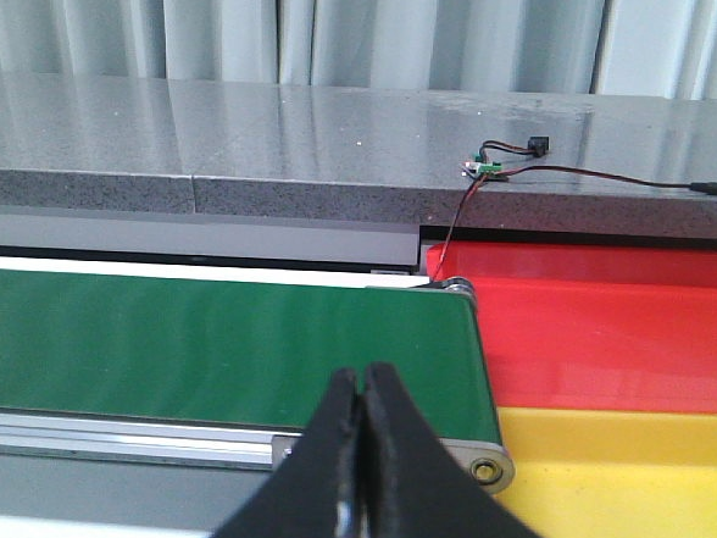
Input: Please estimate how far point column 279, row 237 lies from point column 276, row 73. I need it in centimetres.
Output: 59.8 centimetres
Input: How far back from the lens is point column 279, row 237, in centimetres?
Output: 60.1 centimetres
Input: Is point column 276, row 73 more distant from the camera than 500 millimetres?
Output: yes
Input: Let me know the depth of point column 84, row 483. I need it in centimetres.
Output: 33.0 centimetres
